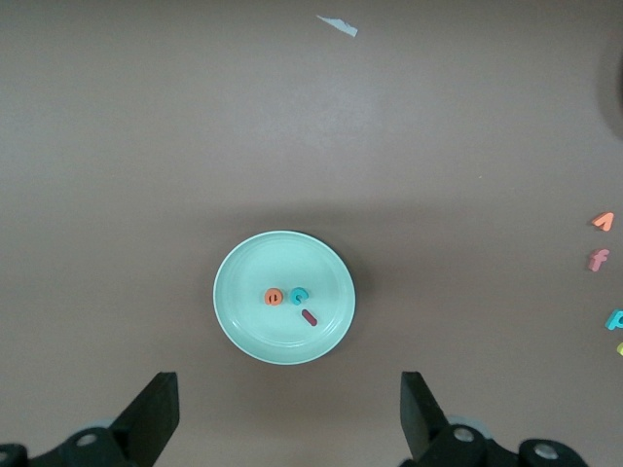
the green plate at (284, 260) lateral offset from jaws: left: 1.3 inches
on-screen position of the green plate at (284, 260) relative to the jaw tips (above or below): above
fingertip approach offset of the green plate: 14.4 inches
